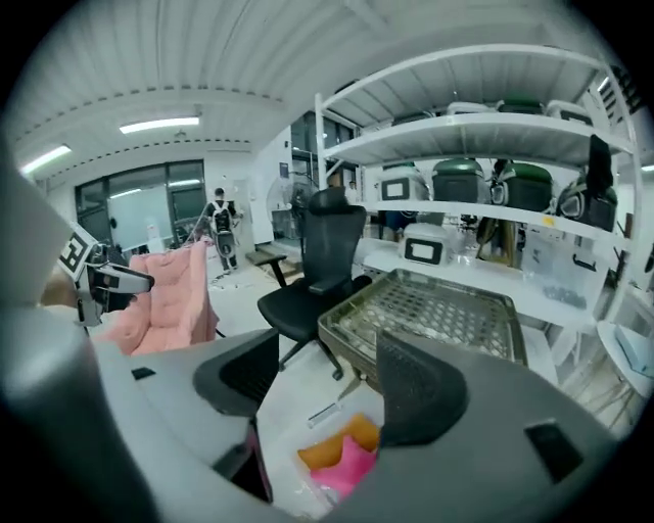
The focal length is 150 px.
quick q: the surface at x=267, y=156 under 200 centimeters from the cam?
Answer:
no
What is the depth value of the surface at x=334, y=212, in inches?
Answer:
40.5 inches
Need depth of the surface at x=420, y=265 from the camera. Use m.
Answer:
0.888 meters
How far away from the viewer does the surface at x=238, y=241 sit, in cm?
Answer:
329.8 centimeters
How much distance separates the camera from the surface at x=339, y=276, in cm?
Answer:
70.8 centimeters
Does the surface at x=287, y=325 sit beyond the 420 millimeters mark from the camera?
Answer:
yes
